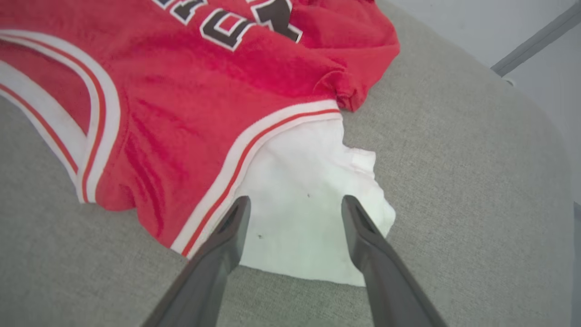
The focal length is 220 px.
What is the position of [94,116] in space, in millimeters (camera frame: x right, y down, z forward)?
(-128, -31, 144)

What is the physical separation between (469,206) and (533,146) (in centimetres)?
15.3

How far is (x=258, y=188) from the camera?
15.2 cm

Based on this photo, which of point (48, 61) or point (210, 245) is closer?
point (210, 245)

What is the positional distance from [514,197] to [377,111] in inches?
6.79

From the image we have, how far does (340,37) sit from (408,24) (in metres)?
0.149

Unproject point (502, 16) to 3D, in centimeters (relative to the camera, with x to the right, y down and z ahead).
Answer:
(36.4, -25.0, 35.7)

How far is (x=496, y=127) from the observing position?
24.4 centimetres

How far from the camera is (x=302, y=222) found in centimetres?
15.4

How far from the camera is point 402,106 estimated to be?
21.3 centimetres

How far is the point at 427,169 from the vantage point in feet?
0.655

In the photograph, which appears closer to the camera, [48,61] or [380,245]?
[380,245]

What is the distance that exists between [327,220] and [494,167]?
0.201 metres

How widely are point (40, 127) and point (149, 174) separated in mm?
89

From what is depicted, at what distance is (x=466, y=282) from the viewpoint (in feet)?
0.593

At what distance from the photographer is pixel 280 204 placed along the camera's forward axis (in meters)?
0.154

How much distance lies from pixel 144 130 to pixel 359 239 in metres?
0.142

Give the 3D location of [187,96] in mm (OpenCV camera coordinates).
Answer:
(-68, -45, 150)

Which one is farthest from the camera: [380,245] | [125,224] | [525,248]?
[525,248]

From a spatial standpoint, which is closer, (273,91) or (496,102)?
(273,91)

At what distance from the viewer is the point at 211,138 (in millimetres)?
147

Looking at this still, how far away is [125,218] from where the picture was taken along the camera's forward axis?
14.5cm

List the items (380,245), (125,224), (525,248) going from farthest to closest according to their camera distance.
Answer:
(525,248) → (125,224) → (380,245)
